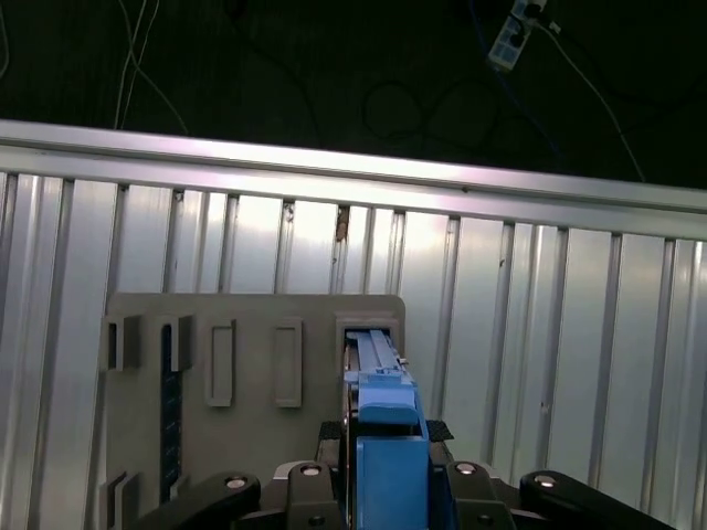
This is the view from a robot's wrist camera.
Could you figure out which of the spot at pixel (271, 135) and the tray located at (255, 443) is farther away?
The spot at pixel (271, 135).
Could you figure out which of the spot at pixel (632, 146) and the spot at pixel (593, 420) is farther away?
The spot at pixel (632, 146).
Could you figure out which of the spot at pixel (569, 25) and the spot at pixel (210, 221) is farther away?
The spot at pixel (569, 25).
